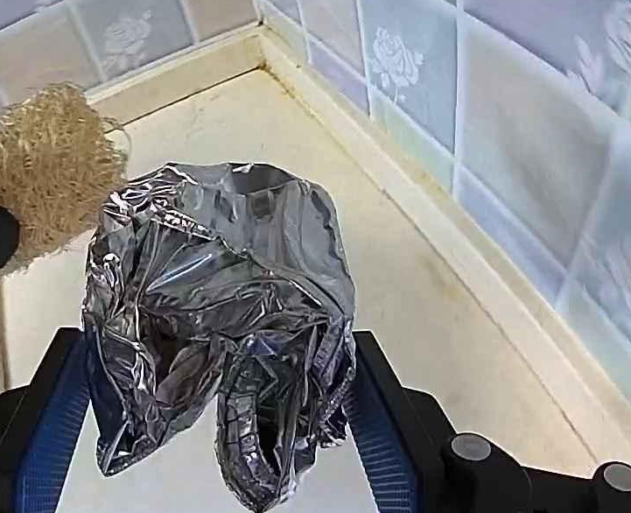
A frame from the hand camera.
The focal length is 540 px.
Seen from the camera, the crumpled foil ball located at [218, 295] lies at a depth of 9 cm.
By my estimate, the spot at [287, 83] is 44 cm from the camera.
The distance from the camera to the spot at [601, 202] is 20 cm.
